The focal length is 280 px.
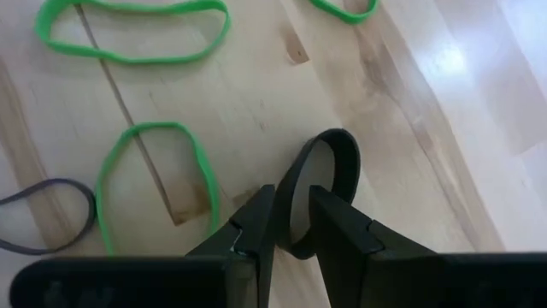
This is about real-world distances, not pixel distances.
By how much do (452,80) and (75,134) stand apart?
187 millimetres

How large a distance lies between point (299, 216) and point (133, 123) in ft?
0.260

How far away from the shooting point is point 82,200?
0.354 feet

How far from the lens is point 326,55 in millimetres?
139

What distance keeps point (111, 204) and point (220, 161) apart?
1.82 inches

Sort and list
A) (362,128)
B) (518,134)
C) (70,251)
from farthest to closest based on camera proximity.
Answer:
(518,134) → (362,128) → (70,251)

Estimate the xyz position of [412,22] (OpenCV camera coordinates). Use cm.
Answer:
(7.8, -7.2, 15.3)

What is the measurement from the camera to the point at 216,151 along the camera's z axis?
0.121 m

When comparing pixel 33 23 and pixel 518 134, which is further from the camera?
pixel 518 134

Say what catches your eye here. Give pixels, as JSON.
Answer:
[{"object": "black rubber band", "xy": [329, 162]}]

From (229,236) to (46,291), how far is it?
0.035 m

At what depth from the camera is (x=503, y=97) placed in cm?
15.9

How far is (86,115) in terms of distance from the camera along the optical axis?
4.41 inches

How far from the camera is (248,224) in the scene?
7.1 cm

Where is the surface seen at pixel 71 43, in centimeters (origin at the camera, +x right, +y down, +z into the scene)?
(-8.4, -4.5, 11.4)

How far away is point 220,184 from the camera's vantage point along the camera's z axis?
12.0cm

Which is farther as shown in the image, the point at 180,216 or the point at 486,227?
the point at 486,227

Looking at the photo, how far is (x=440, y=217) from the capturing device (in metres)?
0.140
